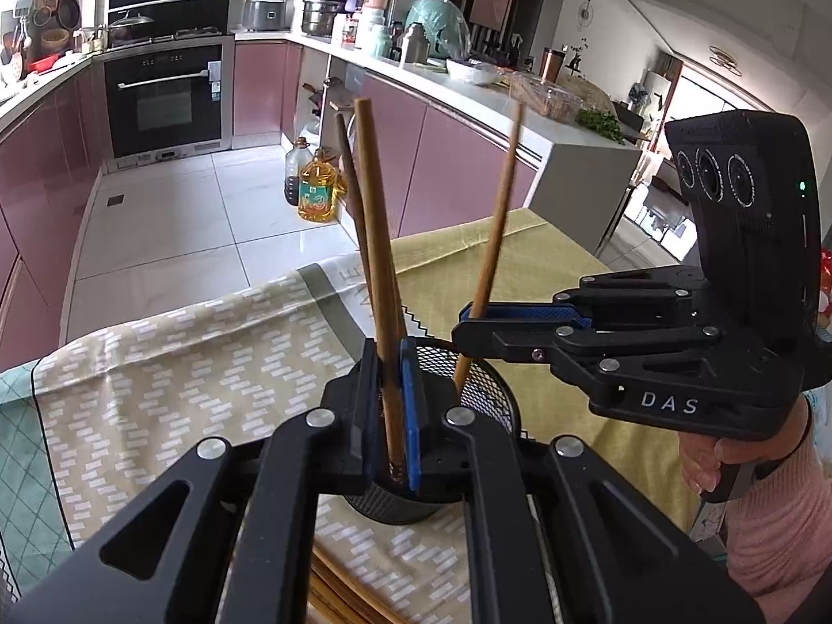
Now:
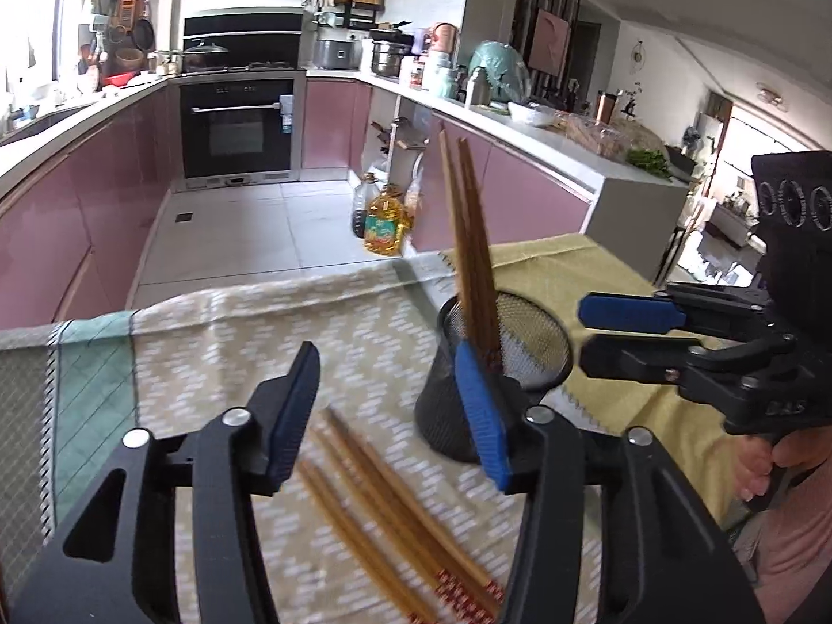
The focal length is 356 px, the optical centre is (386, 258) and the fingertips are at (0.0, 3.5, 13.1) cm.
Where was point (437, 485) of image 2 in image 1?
[368, 552]
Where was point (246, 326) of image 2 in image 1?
[143, 374]
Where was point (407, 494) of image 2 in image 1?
[333, 564]
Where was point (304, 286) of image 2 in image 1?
[201, 315]
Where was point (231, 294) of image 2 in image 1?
[123, 335]
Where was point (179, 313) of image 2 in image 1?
[74, 365]
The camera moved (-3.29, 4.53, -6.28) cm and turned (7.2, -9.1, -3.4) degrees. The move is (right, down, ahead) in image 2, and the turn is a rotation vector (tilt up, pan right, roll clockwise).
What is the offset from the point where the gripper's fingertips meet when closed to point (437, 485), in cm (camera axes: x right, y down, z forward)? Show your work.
Same point in image 1: (368, 552)
Lens distortion: too large to triangulate
Depth ≈ 20.1 cm
Right of the camera ≈ 3.4 cm
Down from the camera ≈ 15.3 cm
Offset = (right, down, depth) - fingertips = (3.4, 15.3, 20.1) - (0.0, 3.5, 13.1) = (3.4, 11.8, 7.0) cm
If I closed now, would that point be between the fingertips? no
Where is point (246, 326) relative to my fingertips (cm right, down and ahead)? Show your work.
Same point in image 1: (143, 374)
Lens distortion: too large to triangulate
Depth ≈ 28.8 cm
Right of the camera ≈ -12.2 cm
Down from the camera ≈ 6.0 cm
Offset = (right, down, depth) - fingertips = (-12.2, 6.0, 28.8) - (0.0, 3.5, 13.1) = (-12.2, 2.5, 15.7) cm
If I closed now, would that point be between the fingertips? no
